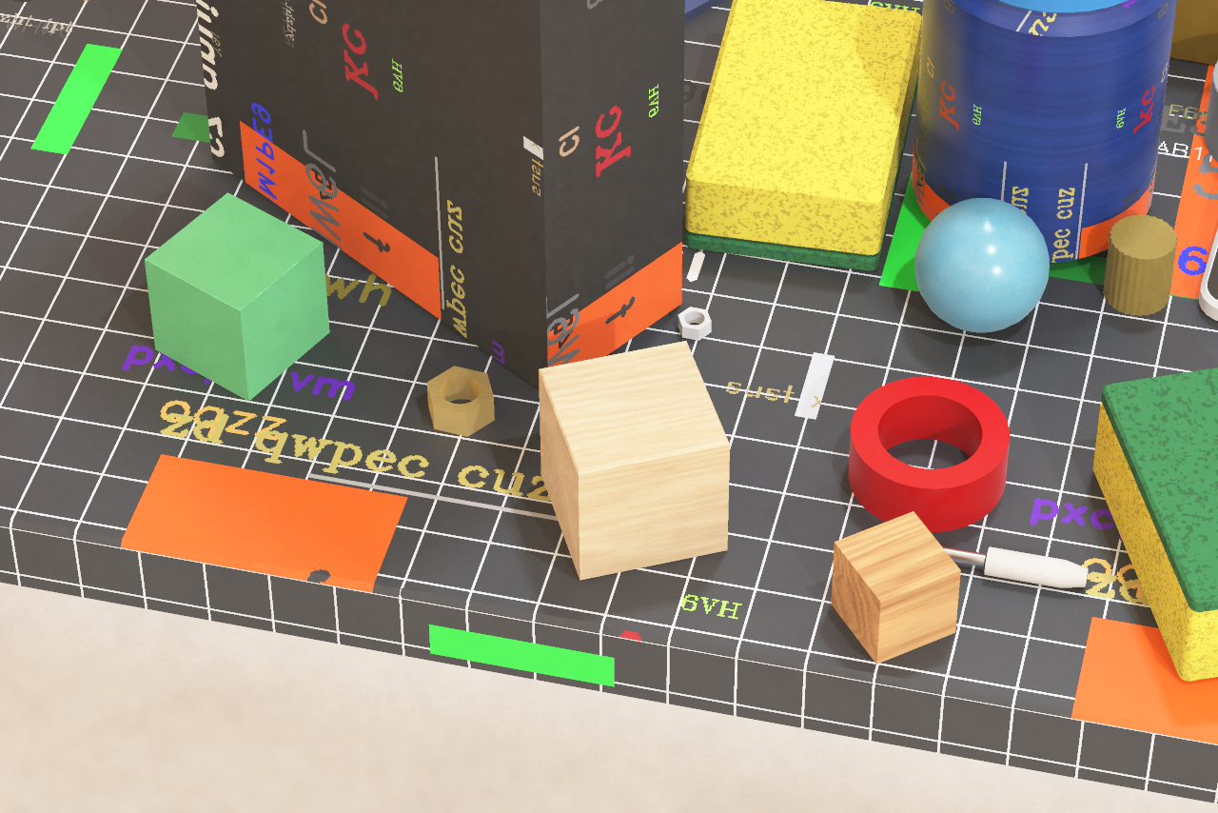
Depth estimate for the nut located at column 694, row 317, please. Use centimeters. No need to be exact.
Approximately 124 cm

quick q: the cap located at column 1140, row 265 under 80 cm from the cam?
No

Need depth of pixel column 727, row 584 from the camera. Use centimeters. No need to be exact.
Approximately 116 cm

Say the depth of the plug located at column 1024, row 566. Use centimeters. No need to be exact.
Approximately 115 cm

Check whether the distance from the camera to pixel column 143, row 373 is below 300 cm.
Yes

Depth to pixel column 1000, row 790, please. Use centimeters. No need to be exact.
Approximately 202 cm

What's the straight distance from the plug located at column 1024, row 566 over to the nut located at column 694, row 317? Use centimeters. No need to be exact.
Approximately 15 cm

